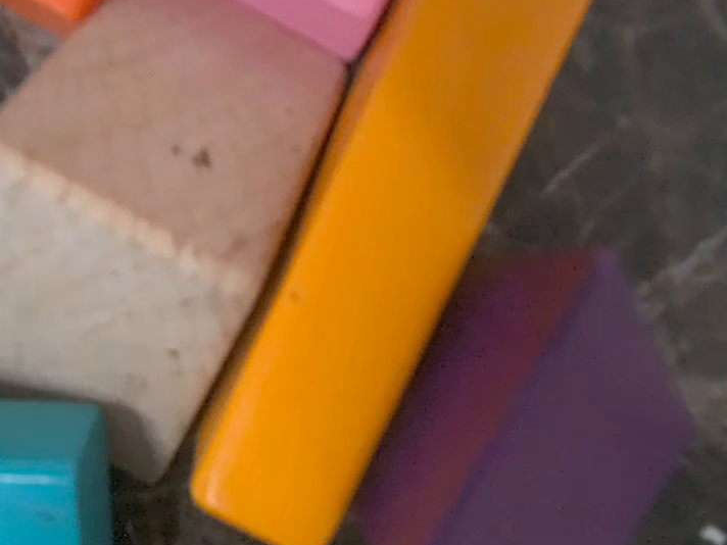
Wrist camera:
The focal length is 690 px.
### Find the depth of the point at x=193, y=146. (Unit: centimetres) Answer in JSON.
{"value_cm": 6.9}

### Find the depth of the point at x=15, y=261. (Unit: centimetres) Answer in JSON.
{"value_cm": 6.5}

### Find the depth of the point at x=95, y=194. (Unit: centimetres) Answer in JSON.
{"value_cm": 6.1}

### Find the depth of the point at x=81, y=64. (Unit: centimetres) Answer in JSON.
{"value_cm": 6.9}

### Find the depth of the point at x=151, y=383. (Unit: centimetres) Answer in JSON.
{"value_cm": 7.2}

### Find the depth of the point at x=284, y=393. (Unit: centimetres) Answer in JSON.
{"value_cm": 6.3}

